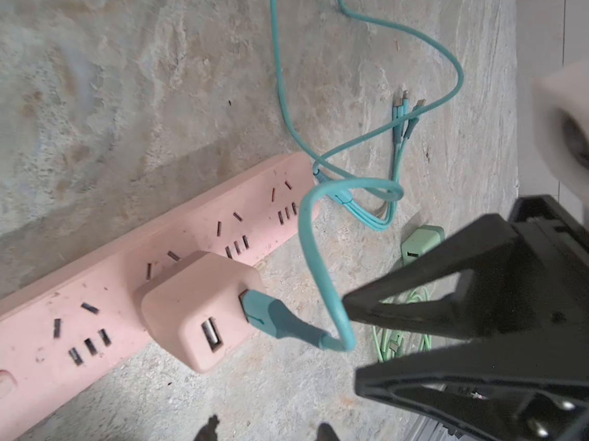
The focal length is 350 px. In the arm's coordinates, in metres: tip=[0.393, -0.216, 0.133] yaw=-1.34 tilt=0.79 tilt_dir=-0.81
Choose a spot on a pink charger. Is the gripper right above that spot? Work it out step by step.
Pink charger: at (195, 309)
Going straight down, the gripper lands at: (179, 369)
Offset right in the image: about 0.004 m
Offset up in the image: about 0.023 m
Image right, in the arm's axes = (cos(yaw), sin(yaw)) = (cos(-1.34), sin(-1.34)) = (0.229, -0.973)
Image up, in the arm's axes = (-sin(yaw), cos(yaw)) = (0.973, 0.229)
Move = offset right * image right + offset up * image up = 0.004 * (0.229, -0.973) + 0.023 * (0.973, 0.229) = (0.023, 0.001) m
Target = tip + move = (0.393, -0.216) + (0.023, 0.001) = (0.416, -0.215) m
Length of the move = sqrt(0.023^2 + 0.001^2) = 0.023 m
Lined up (within 0.02 m)? 0.023 >= 0.02, so no
